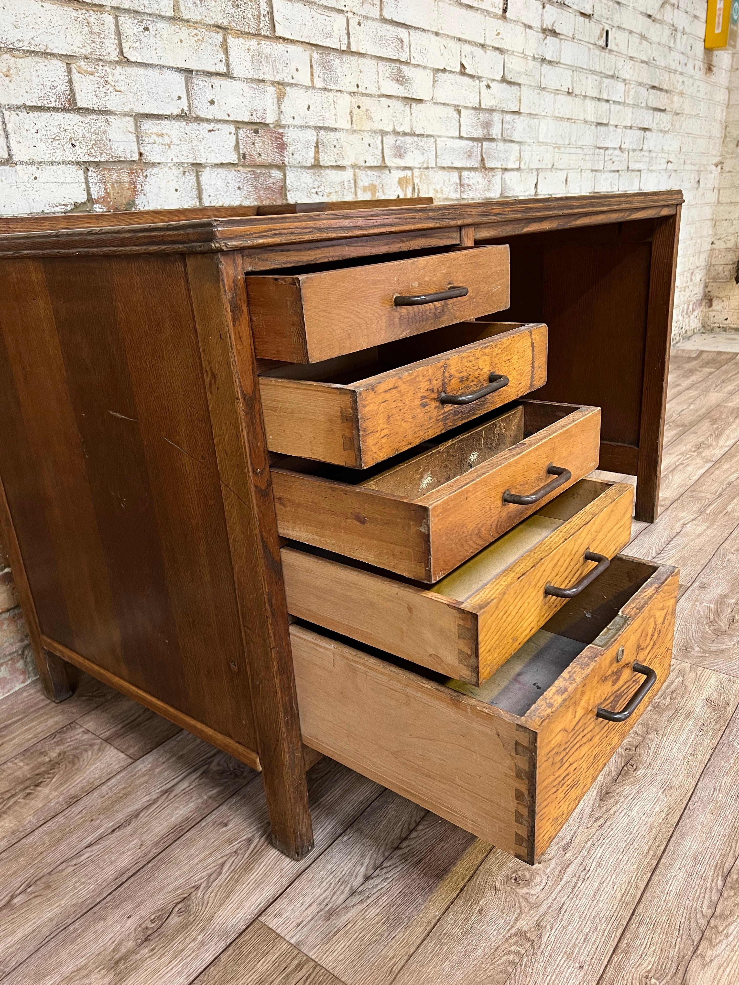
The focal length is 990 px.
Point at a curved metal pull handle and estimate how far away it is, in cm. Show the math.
Position in the image: (429, 297)
Edges: (392, 301), (469, 292)
Size in pixels = sqrt((469 - 392)^2 + (301 - 292)^2) = 78 px
Real size ≈ 9.8 cm
Distance from the camera = focal length * real size / size in pixels = 990 * 9.8 / 78 = 124.4 cm
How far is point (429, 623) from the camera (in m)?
1.17
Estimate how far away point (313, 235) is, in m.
1.15
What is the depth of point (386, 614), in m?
1.21
